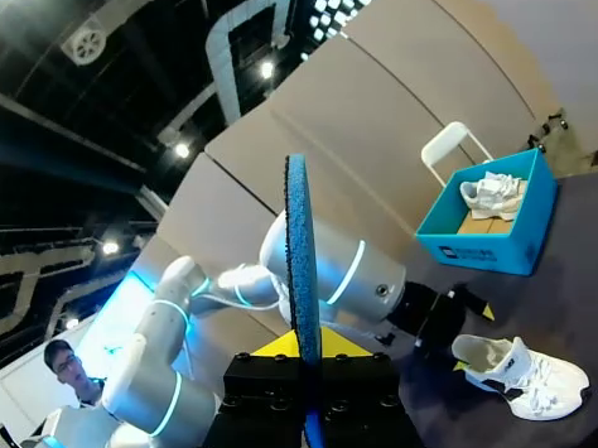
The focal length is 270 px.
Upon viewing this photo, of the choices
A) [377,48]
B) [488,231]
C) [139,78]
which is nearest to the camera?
[488,231]

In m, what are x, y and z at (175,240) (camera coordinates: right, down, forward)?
(-0.941, 0.120, 1.877)

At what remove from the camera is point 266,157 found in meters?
1.77

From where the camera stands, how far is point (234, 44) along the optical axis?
4298 mm

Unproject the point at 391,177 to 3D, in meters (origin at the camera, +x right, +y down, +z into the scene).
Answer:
(0.706, -0.361, 1.927)

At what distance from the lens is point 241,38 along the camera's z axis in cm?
423.7

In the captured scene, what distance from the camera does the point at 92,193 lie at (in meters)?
4.13

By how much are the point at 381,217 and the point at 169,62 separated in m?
4.37

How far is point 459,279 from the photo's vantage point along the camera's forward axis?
0.65m

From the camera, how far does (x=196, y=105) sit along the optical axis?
4943 mm

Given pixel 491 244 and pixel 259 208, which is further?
pixel 259 208

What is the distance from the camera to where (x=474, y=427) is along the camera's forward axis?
29.7 cm

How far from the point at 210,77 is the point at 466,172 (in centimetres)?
551.5

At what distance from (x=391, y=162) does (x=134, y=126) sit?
4.80 m

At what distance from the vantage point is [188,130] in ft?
17.40

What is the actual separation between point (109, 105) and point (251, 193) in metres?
3.77

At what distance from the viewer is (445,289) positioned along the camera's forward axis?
26.34 inches

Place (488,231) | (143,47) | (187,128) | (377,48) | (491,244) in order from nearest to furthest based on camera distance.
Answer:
(491,244), (488,231), (377,48), (143,47), (187,128)

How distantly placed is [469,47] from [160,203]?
617.1cm

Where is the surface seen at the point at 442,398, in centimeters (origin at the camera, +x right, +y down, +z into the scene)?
(30.2, 37.3, 41.7)

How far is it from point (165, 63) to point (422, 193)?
176.73 inches

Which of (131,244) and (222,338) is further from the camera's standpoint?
(131,244)

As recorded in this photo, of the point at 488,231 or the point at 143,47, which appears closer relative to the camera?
the point at 488,231
